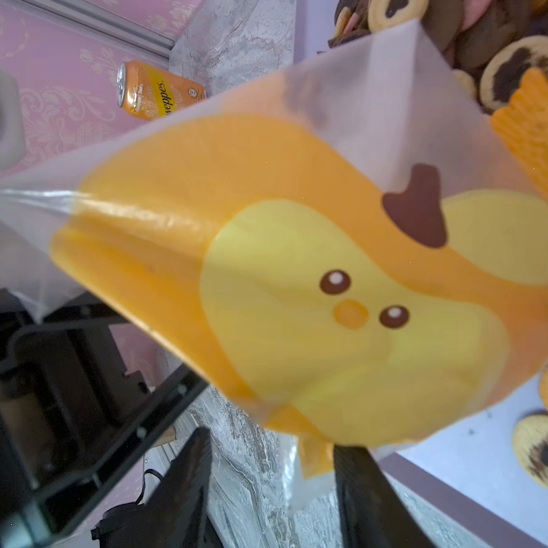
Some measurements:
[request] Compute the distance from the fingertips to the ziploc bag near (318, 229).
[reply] Approx. 0.066 metres
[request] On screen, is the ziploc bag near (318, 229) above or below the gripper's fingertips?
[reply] Above
